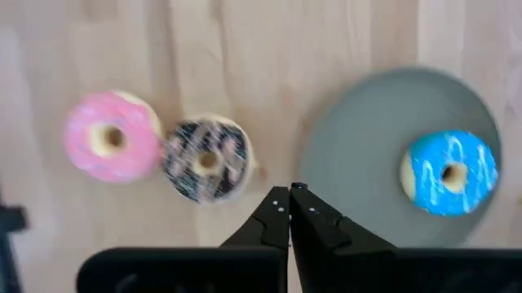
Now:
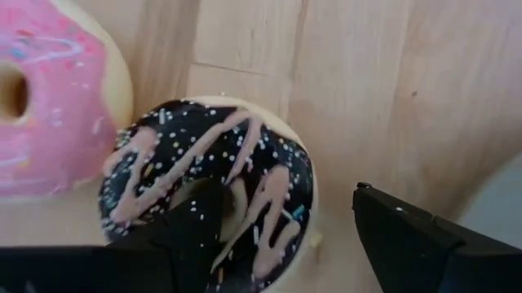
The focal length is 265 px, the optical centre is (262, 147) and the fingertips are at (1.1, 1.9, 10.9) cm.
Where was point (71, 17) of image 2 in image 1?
[131, 101]
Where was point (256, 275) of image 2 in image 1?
[231, 181]
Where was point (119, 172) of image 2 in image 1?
[167, 155]
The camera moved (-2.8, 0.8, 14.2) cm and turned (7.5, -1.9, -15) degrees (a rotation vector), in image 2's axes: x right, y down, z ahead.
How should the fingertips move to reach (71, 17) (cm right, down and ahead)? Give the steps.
Match in image 1: (131, 101)
Lens distortion: small
Corrected for the turn = (131, 101) rotated by (-7.5, 1.9, 15) degrees = (156, 106)
Shift in y = 106 − 17 = 89 px
Pixels from centre = 106 − 147 = -41 px
Depth = (focal length × move down − pixels from centre × move ahead) / shift = (265 × 0.8 − (-41) × 14.2) / 89 = (212 − (-582.2)) / 89 = 794.2 / 89 = 8.9 cm
Right of the camera = (x − centre x) × depth / focal length = (71 − 262) × 8.9 / 265 = -6.4 cm
Down from the camera = (y − centre y) × depth / focal length = (17 − 147) × 8.9 / 265 = -4.4 cm
Offset = (right, down, depth) − fingertips = (-6.4, -4.4, 8.9) − (1.1, 1.9, 10.9) = (-7.5, -6.3, -2.0) cm
Would closing now pinch that exact spot? no
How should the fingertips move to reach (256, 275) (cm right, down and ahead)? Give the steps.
Match in image 1: (231, 181)
Lens distortion: small
Corrected for the turn = (231, 181) rotated by (-7.5, 1.9, 15) degrees = (227, 208)
Shift in y = 208 − 275 = -67 px
Pixels from centre = 208 − 147 = 61 px
Depth = (focal length × move down − pixels from centre × move ahead) / shift = (265 × 0.8 − 61 × 14.2) / (-67) = (212 − 866.2) / (-67) = -654.2 / (-67) = 9.8 cm
Right of the camera = (x − centre x) × depth / focal length = (256 − 262) × 9.8 / 265 = -0.2 cm
Down from the camera = (y − centre y) × depth / focal length = (275 − 147) × 9.8 / 265 = 4.7 cm
Offset = (right, down, depth) − fingertips = (-0.2, 4.7, 9.8) − (1.1, 1.9, 10.9) = (-1.3, 2.8, -1.1) cm
Would closing now pinch that exact spot? no
